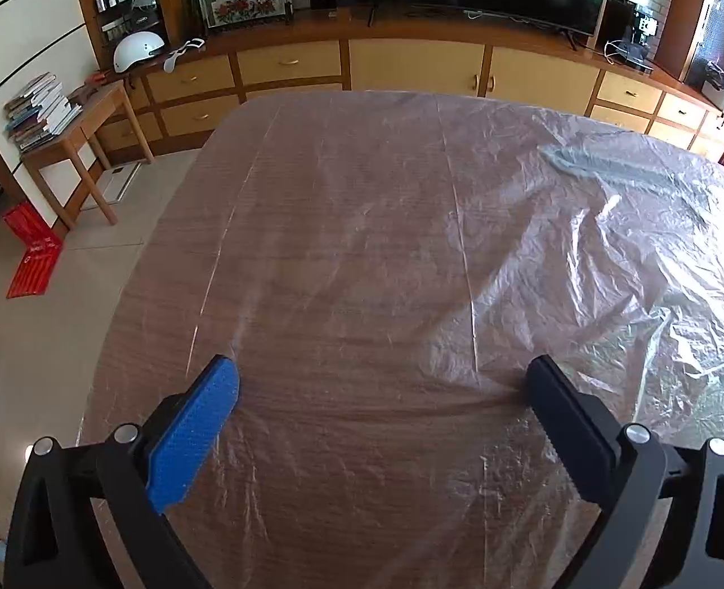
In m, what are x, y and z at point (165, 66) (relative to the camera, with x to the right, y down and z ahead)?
(-0.865, -0.946, 1.064)

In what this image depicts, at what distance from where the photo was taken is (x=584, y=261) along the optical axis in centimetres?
13.3

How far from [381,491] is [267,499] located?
35 mm

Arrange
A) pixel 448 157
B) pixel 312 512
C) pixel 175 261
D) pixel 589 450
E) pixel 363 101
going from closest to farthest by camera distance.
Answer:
1. pixel 589 450
2. pixel 312 512
3. pixel 175 261
4. pixel 448 157
5. pixel 363 101

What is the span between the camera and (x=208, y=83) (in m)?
1.192

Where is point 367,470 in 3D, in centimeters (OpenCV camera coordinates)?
(0.1, 5.4, 9.6)

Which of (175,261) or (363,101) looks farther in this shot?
(363,101)

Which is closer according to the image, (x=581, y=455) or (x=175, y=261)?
(x=581, y=455)

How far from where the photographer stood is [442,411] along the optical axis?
10.5 cm

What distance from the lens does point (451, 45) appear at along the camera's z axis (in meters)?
1.070

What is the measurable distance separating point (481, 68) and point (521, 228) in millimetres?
1410

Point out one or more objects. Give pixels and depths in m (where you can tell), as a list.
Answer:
- long cabinet [412, 63]: 1.157 m
- white helmet [137, 49]: 1.031 m
- thin clear plastic sheet [581, 249]

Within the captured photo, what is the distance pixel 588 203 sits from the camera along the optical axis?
15.2 centimetres

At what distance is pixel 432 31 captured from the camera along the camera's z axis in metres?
1.031

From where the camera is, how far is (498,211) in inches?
5.86

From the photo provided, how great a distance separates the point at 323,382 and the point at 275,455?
2.9 cm

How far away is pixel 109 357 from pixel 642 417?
213 millimetres

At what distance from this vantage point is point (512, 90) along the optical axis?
1.218 m
